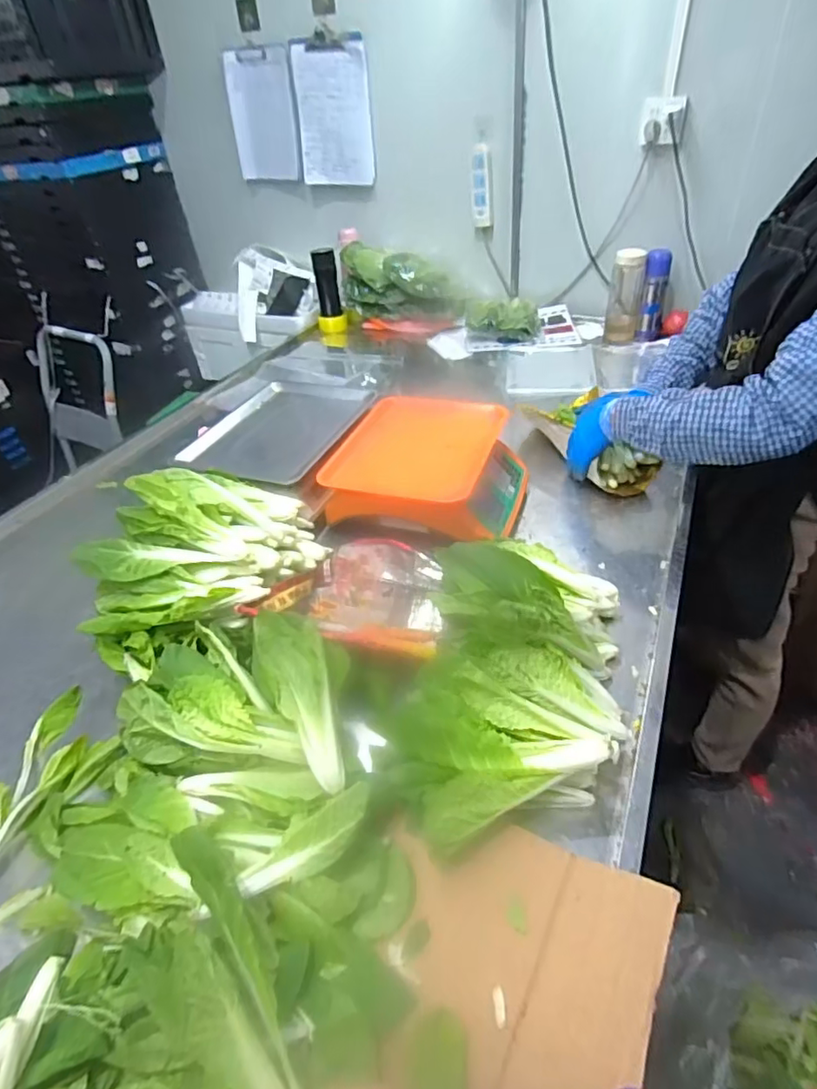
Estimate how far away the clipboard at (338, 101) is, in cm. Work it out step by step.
Edges: (327, 41), (343, 187)
Actual span ≈ 39.2 cm
Span in pixels = √((343 − 327)² + (187 − 41)²) = 147 px
Focal length ≈ 570 px
Depth = focal length × actual span / span in pixels = 570 × 39.2 / 147 = 152.0 cm
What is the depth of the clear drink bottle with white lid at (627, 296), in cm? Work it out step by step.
Edges: (632, 248), (618, 345)
Actual span ≈ 24.7 cm
Span in pixels = √((632 − 618)² + (345 − 248)²) = 98 px
Depth = focal length × actual span / span in pixels = 570 × 24.7 / 98 = 143.7 cm
